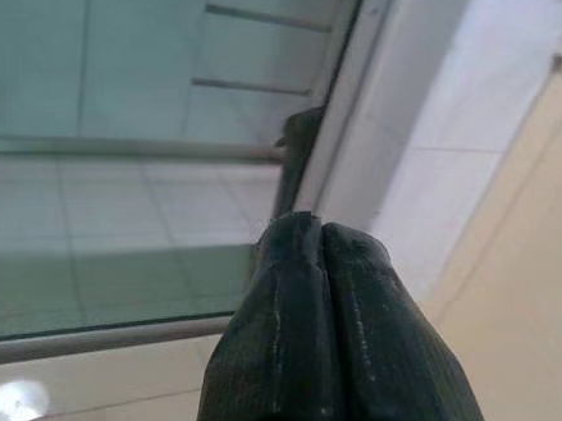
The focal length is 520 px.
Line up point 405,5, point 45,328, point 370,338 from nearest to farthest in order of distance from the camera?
point 370,338
point 405,5
point 45,328

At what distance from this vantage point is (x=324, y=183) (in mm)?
993

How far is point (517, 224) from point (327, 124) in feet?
1.255

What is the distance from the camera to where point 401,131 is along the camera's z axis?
851mm

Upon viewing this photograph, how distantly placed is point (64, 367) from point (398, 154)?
2.308ft

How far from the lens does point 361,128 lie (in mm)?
924

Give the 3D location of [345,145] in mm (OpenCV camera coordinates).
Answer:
(116, -119, 951)

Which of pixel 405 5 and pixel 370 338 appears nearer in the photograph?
pixel 370 338

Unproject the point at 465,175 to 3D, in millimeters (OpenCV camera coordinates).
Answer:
(328, -62, 933)

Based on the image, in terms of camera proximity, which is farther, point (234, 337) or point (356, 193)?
point (356, 193)

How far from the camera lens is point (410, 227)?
3.119 ft

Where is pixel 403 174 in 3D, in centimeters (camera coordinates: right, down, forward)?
(20.4, -6.0, 86.9)

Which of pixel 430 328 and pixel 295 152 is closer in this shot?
pixel 430 328

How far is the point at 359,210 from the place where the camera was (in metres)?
0.943

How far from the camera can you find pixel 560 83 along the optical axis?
86.2 centimetres

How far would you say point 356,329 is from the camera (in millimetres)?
67

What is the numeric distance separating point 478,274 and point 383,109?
37.5cm

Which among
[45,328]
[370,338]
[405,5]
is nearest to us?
[370,338]

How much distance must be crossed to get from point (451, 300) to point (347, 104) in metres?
0.453

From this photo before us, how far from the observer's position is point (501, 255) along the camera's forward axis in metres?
0.959

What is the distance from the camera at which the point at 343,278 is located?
0.075 meters

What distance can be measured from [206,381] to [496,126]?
0.921m

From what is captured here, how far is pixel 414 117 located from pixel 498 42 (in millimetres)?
166
